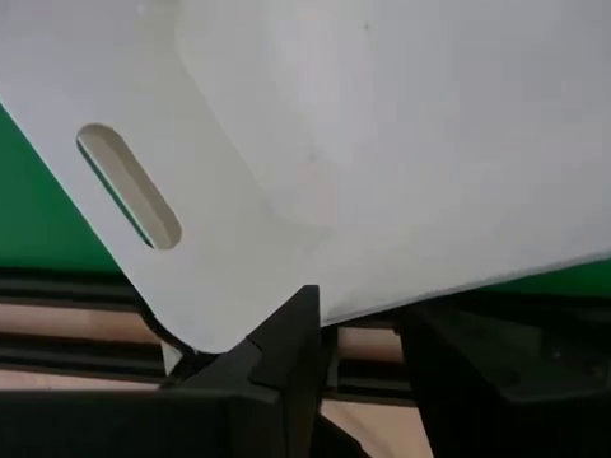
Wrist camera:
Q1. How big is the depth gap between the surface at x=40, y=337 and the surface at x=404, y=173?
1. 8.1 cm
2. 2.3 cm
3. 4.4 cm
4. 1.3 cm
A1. 1.

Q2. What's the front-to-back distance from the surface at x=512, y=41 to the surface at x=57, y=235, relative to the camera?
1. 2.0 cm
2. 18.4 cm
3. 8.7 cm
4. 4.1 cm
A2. 3.

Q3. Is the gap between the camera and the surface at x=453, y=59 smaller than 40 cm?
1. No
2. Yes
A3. 2.

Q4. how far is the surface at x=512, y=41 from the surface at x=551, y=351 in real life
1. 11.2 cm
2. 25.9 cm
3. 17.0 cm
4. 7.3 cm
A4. 3.

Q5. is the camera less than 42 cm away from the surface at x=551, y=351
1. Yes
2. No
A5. 1.

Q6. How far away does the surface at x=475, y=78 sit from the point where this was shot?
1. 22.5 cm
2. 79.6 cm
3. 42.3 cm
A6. 1.

